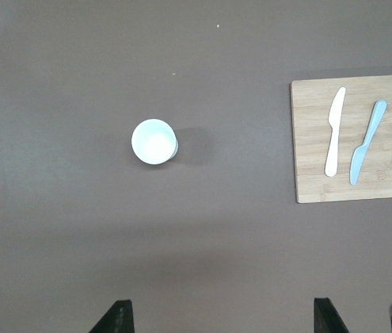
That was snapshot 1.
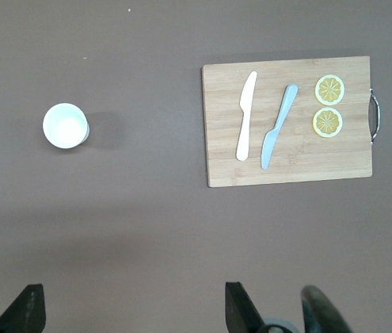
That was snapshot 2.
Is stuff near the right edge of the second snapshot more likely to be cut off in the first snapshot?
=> yes
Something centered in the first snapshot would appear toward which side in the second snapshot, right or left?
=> left
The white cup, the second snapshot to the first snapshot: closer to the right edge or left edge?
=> right edge
